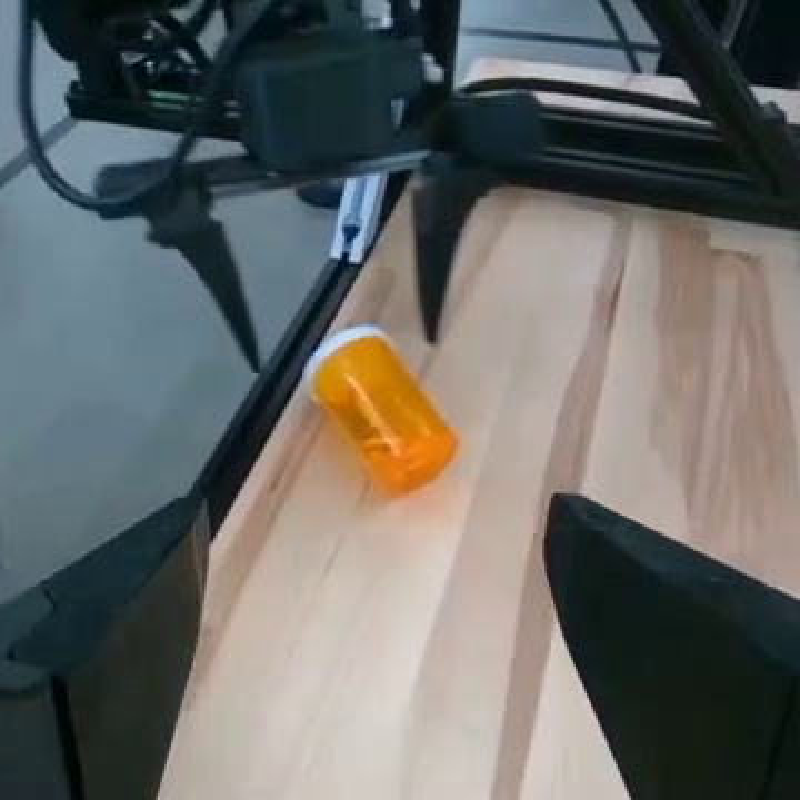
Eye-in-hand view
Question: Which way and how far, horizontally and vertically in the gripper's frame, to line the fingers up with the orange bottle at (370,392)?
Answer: Go 1 centimetre right and 5 centimetres down.

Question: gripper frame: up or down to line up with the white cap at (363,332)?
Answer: Move the gripper down.

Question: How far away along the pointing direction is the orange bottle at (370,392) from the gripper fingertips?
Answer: About 19 centimetres along the axis.

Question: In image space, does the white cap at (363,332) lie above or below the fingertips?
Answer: In the frame, the white cap at (363,332) is above the fingertips.

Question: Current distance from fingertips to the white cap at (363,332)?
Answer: Looks like 22 centimetres.

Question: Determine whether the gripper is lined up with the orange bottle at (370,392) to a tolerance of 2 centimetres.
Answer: nope

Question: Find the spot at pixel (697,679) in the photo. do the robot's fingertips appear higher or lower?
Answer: The robot's fingertips are higher in the photo.

